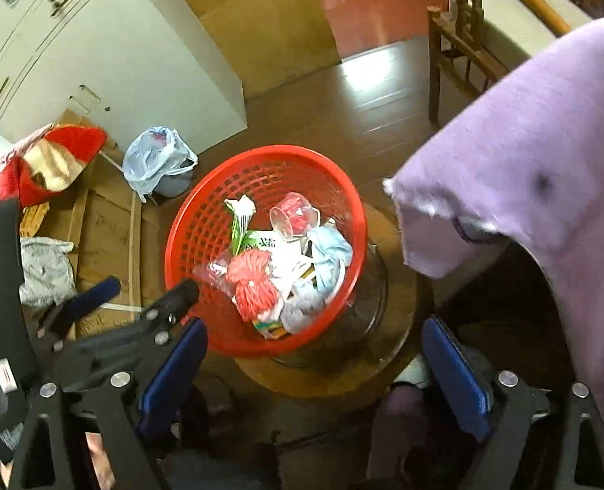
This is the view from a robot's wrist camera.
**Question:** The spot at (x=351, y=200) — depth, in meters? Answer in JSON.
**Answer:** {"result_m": 0.237}

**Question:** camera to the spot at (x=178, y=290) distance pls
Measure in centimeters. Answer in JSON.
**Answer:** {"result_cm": 16.7}

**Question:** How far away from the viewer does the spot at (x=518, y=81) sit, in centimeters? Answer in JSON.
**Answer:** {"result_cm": 5.8}

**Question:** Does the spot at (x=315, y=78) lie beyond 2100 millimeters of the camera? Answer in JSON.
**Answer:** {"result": false}

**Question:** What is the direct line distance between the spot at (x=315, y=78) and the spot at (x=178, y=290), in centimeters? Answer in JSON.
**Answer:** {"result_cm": 129.7}

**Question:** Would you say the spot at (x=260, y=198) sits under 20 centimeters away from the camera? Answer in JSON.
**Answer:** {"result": false}

